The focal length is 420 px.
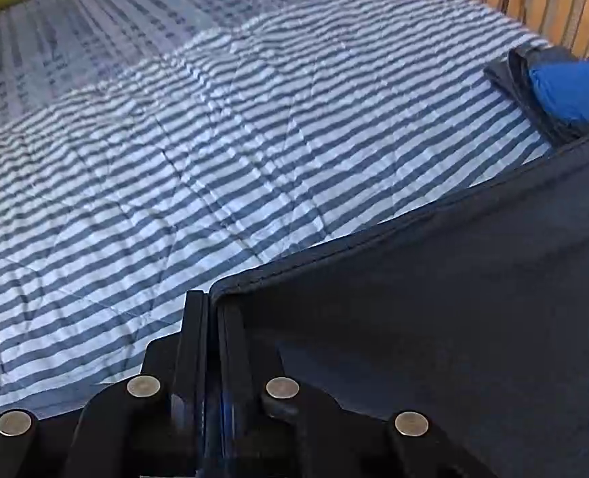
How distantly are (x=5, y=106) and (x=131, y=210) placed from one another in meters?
0.401

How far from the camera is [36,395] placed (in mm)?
326

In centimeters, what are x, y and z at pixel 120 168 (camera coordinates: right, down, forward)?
(-22.5, -9.0, 50.7)

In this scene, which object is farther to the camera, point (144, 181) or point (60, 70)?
point (60, 70)

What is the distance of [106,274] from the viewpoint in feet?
1.382

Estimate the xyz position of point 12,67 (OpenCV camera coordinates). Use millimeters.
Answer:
(-583, -358, 679)

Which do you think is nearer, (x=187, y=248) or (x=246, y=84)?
(x=187, y=248)

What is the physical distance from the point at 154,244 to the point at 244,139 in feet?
0.627

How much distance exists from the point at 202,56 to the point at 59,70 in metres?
0.289

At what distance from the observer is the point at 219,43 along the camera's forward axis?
68.0cm

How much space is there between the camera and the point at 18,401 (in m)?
0.319

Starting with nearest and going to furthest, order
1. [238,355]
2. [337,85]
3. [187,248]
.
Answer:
[238,355]
[187,248]
[337,85]

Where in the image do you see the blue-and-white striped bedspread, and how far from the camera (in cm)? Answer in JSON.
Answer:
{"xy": [87, 165], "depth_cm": 51.1}

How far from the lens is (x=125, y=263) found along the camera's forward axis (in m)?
0.431

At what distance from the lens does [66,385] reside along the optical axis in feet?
1.111

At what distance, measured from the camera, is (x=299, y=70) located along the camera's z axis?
2.074ft

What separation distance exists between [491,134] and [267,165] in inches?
13.23

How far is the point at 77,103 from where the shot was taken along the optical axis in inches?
23.14
